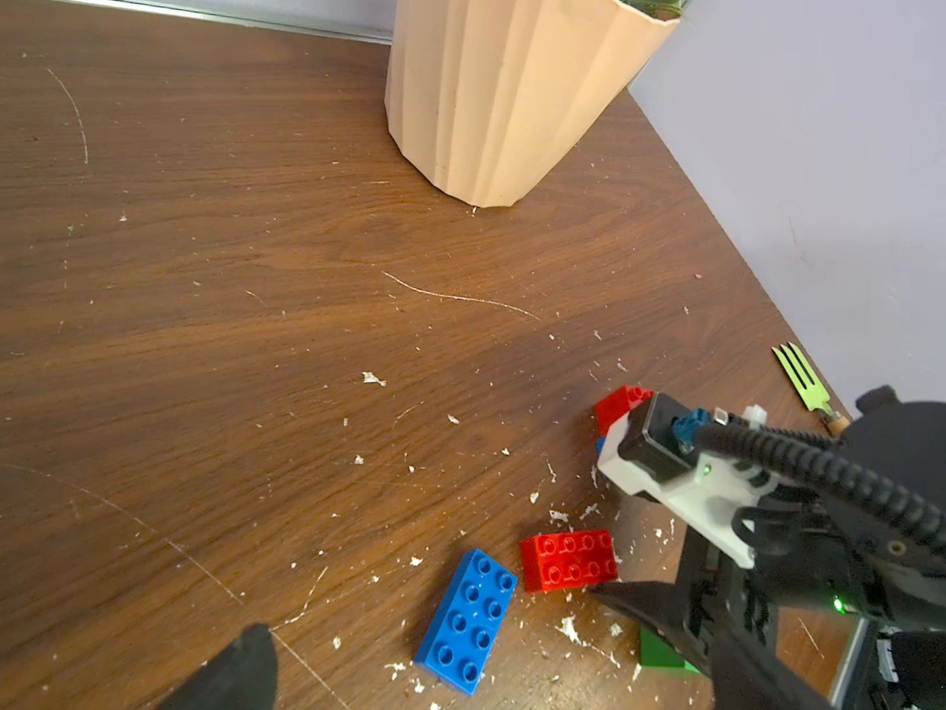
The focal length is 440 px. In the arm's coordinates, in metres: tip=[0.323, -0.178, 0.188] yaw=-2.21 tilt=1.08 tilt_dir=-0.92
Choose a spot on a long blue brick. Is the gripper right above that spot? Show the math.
Long blue brick: pixel (459, 639)
Spot straight below the gripper: (331, 649)
Error right in the image ≈ 0.063 m
Error up in the image ≈ 0.004 m
Image right, in the arm's axes = (cos(yaw), sin(yaw)) = (cos(-2.21), sin(-2.21)) = (-0.597, -0.803)
Image up, in the arm's axes = (-sin(yaw), cos(yaw)) = (0.803, -0.597)
Move = error right × image right + error up × image up = 0.063 × (-0.597, -0.803) + 0.004 × (0.803, -0.597) = (-0.034, -0.053) m
New position = tip + move = (0.323, -0.178) + (-0.034, -0.053) = (0.289, -0.231) m
Distance to move = √((-0.034)² + (-0.053)²) = 0.063 m
Lined up (within 0.02 m)? 0.063 ≥ 0.02, so no
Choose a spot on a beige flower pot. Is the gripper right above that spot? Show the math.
Beige flower pot: pixel (516, 45)
Spot straight below the gripper: (331, 649)
Error right in the image ≈ 0.031 m
Error up in the image ≈ 0.307 m
Image right, in the arm's axes = (cos(yaw), sin(yaw)) = (cos(-2.21), sin(-2.21)) = (-0.597, -0.803)
Image up, in the arm's axes = (-sin(yaw), cos(yaw)) = (0.803, -0.597)
Move = error right × image right + error up × image up = 0.031 × (-0.597, -0.803) + 0.307 × (0.803, -0.597) = (0.228, -0.208) m
New position = tip + move = (0.323, -0.178) + (0.228, -0.208) = (0.551, -0.386) m
Distance to move = √(0.228² + (-0.208)²) = 0.309 m
Lined up (within 0.02 m)? 0.309 ≥ 0.02, so no
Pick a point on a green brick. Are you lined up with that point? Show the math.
Green brick: pixel (657, 660)
Spot straight below the gripper: (331, 649)
Error right in the image ≈ 0.213 m
Error up in the image ≈ -0.005 m
Image right, in the arm's axes = (cos(yaw), sin(yaw)) = (cos(-2.21), sin(-2.21)) = (-0.597, -0.803)
Image up, in the arm's axes = (-sin(yaw), cos(yaw)) = (0.803, -0.597)
Move = error right × image right + error up × image up = 0.213 × (-0.597, -0.803) + (-0.005) × (0.803, -0.597) = (-0.131, -0.168) m
New position = tip + move = (0.323, -0.178) + (-0.131, -0.168) = (0.192, -0.346) m
Distance to move = √((-0.131)² + (-0.168)²) = 0.213 m
Lined up (within 0.02 m)? 0.213 ≥ 0.02, so no
